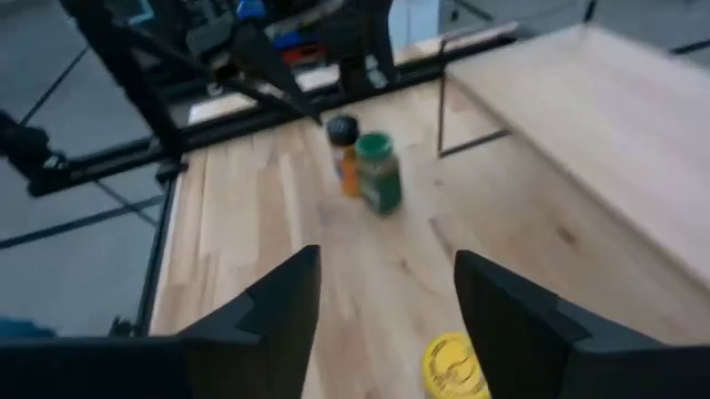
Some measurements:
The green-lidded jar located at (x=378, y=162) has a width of 5cm.
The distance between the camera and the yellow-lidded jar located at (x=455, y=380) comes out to 23cm.
